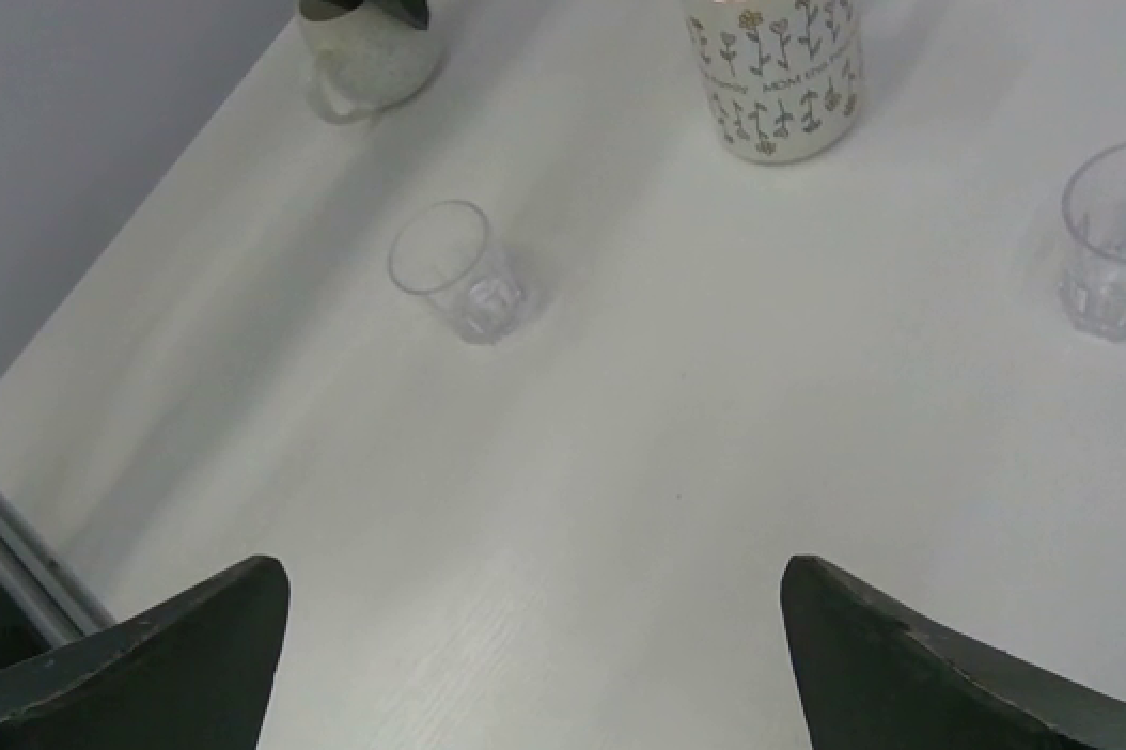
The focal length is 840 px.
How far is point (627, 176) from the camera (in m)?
0.531
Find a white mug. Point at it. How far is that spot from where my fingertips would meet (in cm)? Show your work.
Where the fingertips would meet: at (532, 574), depth ≈ 14.9 cm
White mug: at (778, 52), depth ≈ 41.6 cm
Ahead = object depth − fingertip depth = 41.6 − 14.9 = 26.7 cm
Right of the fingertips ≈ 11.7 cm
Down from the fingertips ≈ -22.5 cm
Total distance = √(ahead² + right² + down²) = √(26.7² + 11.7² + (-22.5)²) = 36.8 cm
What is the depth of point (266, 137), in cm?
70.0
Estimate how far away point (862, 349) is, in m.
0.426
